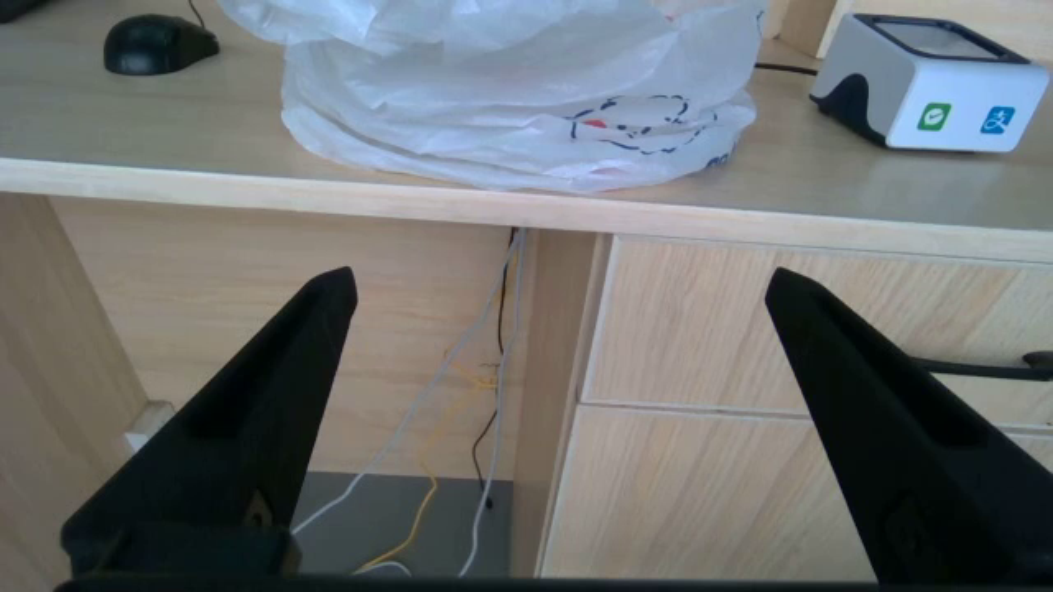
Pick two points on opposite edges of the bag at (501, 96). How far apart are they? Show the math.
True size ≈ 25.9 cm
Edges: (282, 96), (749, 96)
Apparent size = 749 - 282 = 467 px
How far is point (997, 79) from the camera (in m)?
0.34
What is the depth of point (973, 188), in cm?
31.3
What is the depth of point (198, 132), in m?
0.31
